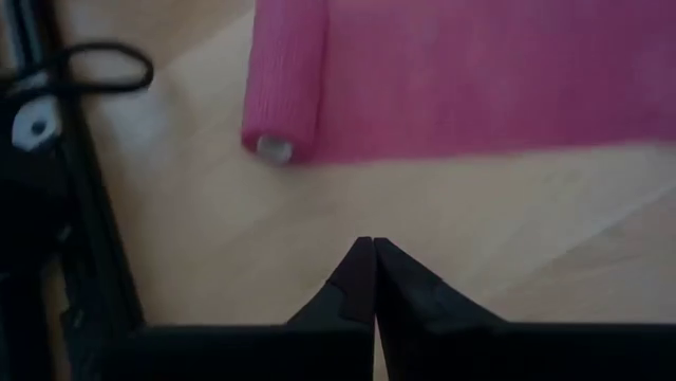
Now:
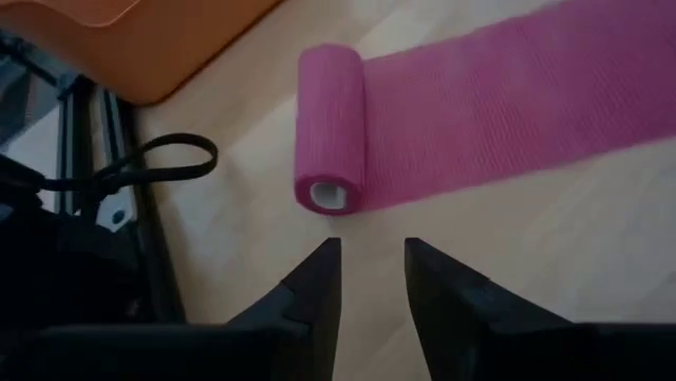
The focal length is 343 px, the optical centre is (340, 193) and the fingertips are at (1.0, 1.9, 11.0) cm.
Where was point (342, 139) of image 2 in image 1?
[295, 92]
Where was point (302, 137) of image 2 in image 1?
[254, 86]
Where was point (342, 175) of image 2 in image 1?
[291, 132]
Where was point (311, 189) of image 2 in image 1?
[258, 141]
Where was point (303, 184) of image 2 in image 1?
[249, 136]
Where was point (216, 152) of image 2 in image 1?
[152, 68]
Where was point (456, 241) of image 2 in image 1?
[388, 211]
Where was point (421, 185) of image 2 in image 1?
[366, 149]
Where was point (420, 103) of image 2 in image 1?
[380, 62]
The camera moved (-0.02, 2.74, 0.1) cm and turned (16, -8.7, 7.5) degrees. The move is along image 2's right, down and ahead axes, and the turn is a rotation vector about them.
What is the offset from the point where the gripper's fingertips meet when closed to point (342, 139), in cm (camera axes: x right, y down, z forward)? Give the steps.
Same point in image 1: (295, 92)
Lens distortion: small
With the camera's turn undone = (295, 92) rotated by (-16, 8.7, -7.5) degrees = (342, 194)
Disparity in y = 194 - 139 = 55 px
Pixels from centre = 194 - 193 = 1 px
Depth = (focal length · move down - pixels from centre · move ahead) / disparity = (343 · 2.74 - 1 · 0.1) / 55 = (939.82 - 0.1) / 55 = 939.72 / 55 = 17.1 cm
Right of the camera = (x - centre x) · depth / focal length = (342 - 340) · 17.1 / 343 = 0.1 cm
Down from the camera = (y - centre y) · depth / focal length = (139 - 193) · 17.1 / 343 = -2.7 cm
Offset = (right, down, depth) - fingertips = (0.1, -2.7, 17.1) - (1.0, 1.9, 11.0) = (-0.9, -4.6, 6.1) cm
Between the fingers? no
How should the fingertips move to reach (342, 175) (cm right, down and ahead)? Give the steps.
Same point in image 1: (291, 132)
Lens distortion: small
With the camera's turn undone = (291, 132) rotated by (-16, 8.7, -7.5) degrees = (343, 232)
Disparity in y = 232 - 175 = 57 px
Pixels from centre = 232 - 193 = 39 px
Depth = (focal length · move down - pixels from centre · move ahead) / disparity = (343 · 2.74 - 39 · 0.1) / 57 = (939.82 - 3.9) / 57 = 935.92 / 57 = 16.4 cm
Right of the camera = (x - centre x) · depth / focal length = (342 - 340) · 16.4 / 343 = 0.1 cm
Down from the camera = (y - centre y) · depth / focal length = (175 - 193) · 16.4 / 343 = -0.9 cm
Offset = (right, down, depth) - fingertips = (0.1, -0.9, 16.4) - (1.0, 1.9, 11.0) = (-0.9, -2.8, 5.4) cm
Between the fingers? no
